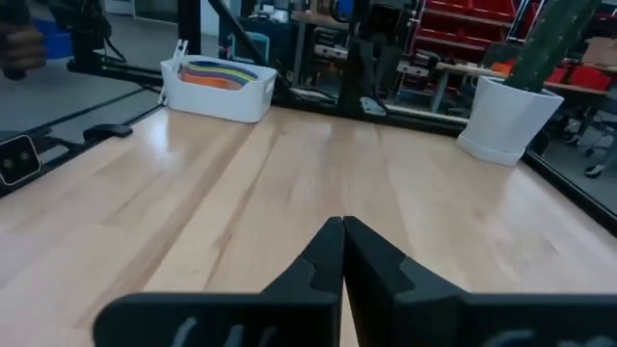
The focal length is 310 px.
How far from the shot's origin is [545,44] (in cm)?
49.5

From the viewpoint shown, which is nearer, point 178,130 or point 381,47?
point 381,47

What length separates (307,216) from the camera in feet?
1.134

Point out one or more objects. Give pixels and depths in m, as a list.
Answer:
- basket (216, 92): 0.537 m

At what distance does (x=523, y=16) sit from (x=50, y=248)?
14.579 feet

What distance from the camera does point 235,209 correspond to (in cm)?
33.6

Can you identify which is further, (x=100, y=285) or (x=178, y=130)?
(x=178, y=130)

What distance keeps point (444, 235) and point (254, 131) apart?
0.340 metres

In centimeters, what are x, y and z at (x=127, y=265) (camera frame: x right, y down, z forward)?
(-14.6, 7.2, 24.7)

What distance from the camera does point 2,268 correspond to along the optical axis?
0.229m

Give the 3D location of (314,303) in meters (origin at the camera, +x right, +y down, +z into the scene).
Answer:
(0.000, 0.014, 0.035)

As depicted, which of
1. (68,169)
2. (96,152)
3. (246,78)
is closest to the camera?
(68,169)

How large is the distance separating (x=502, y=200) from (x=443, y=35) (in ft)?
11.927

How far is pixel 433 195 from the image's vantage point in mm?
435

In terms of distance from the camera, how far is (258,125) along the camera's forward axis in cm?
56.1

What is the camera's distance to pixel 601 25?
3081mm

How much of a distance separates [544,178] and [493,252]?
0.303 m

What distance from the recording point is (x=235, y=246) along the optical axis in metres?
0.286
